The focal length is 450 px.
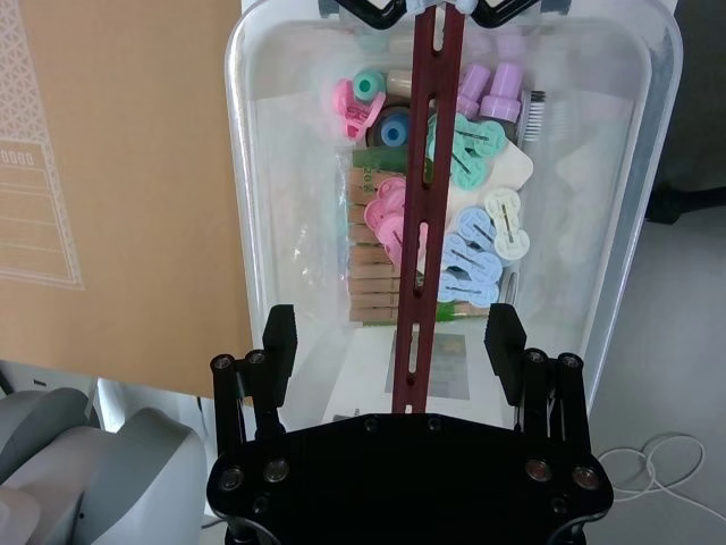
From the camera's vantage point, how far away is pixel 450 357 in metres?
0.398

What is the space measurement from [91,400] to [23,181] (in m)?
0.370

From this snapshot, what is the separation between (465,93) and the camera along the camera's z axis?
1.071 ft

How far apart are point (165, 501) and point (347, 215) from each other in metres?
0.475

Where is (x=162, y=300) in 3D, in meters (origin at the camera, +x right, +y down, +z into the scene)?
(-0.228, 0.031, 0.510)

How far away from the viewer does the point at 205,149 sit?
1.405ft

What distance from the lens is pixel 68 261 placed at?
51.2 cm

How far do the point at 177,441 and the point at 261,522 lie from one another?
0.578 meters

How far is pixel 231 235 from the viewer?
18.15 inches

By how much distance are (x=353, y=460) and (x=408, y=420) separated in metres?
0.020

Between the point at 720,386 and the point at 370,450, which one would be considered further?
the point at 720,386

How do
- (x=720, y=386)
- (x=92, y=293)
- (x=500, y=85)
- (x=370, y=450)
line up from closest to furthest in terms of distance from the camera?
(x=370, y=450) < (x=500, y=85) < (x=92, y=293) < (x=720, y=386)

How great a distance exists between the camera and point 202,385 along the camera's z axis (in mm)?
553

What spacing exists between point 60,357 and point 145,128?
0.344 metres

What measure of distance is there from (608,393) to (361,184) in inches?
37.15

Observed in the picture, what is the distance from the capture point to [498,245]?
346 millimetres

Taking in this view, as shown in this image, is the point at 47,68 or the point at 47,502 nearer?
the point at 47,68

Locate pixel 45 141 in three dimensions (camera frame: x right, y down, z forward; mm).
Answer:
(-324, -136, 454)

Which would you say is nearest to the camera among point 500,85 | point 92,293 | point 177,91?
point 500,85

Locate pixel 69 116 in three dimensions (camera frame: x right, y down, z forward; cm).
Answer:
(-28.9, -15.6, 43.8)

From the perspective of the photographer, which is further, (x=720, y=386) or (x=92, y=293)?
(x=720, y=386)

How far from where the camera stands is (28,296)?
543 mm

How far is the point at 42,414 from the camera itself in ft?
2.033
